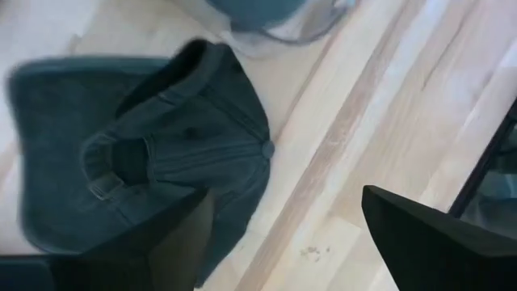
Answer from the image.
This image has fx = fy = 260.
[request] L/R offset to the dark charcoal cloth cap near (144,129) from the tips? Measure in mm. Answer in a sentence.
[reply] The side offset from the fingertips to the dark charcoal cloth cap near (144,129) works out to 104 millimetres to the left.
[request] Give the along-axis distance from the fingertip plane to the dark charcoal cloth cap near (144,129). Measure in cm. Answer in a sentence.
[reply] Counting only the direction the gripper points, the dark charcoal cloth cap near (144,129) is ahead of the jaw tips by 10.5 centimetres.
